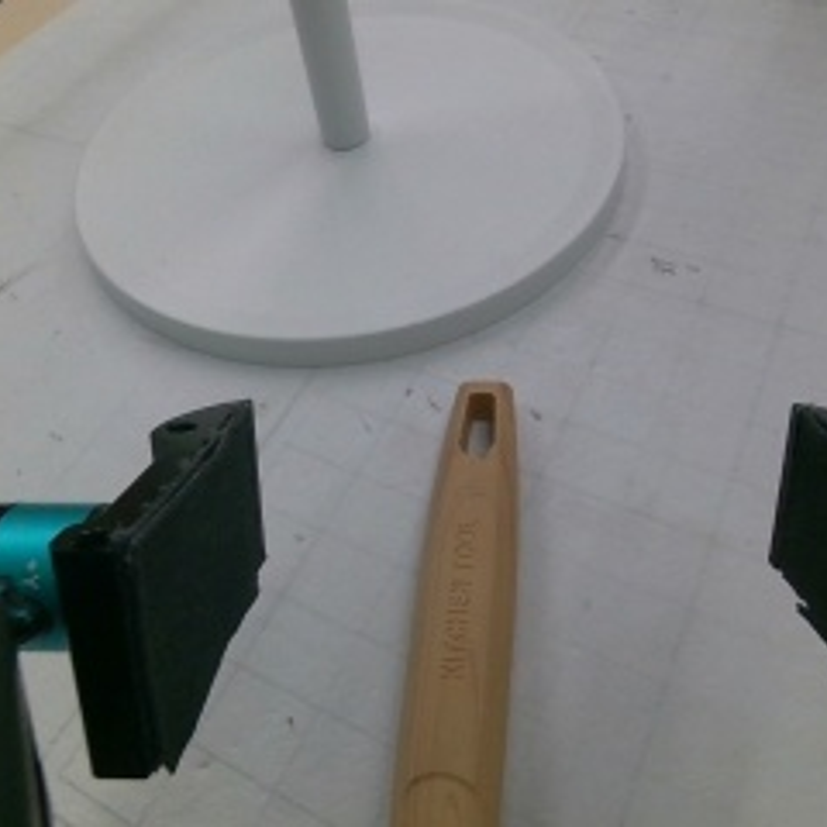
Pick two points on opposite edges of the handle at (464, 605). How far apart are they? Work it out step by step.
Actual size: about 2.2 cm
Edge pixels: (418, 602), (514, 609)
Size in pixels = sqrt((514 - 418)^2 + (609 - 602)^2) = 96 px
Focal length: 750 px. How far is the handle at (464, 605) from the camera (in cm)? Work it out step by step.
Depth = focal length * actual size / size in pixels = 750 * 2.2 / 96 = 17.2 cm
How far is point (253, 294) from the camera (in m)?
0.244
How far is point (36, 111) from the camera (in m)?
0.344
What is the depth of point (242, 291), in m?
0.245
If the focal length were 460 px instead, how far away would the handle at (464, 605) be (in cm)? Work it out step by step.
Depth = focal length * actual size / size in pixels = 460 * 2.2 / 96 = 10.5 cm
